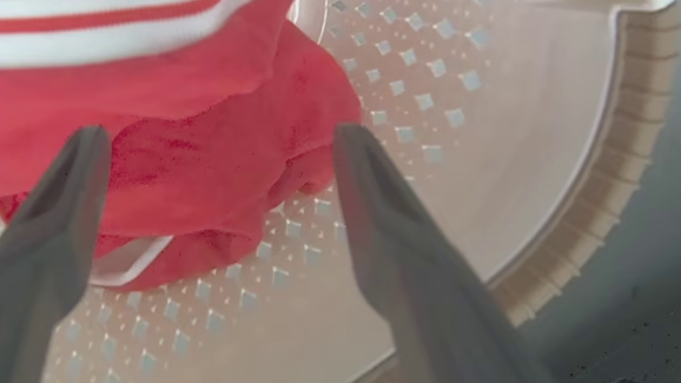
1. Is it the case that the surface at (601, 309) is closer to the camera than the surface at (536, 157)?
Nope
2. What depth would a depth sensor at the camera report for the surface at (610, 277)? Use a full sentence.
In camera coordinates, the surface at (610, 277) has a depth of 429 mm.
3. For this image, determine the depth of the surface at (437, 74). Use a full sentence.
In this image, the depth of the surface at (437, 74) is roughly 232 mm.
4. The surface at (470, 169) and the surface at (630, 106): which is further from the camera? Use a full sentence.
Checking the surface at (470, 169) against the surface at (630, 106), the farther from the camera turns out to be the surface at (470, 169).
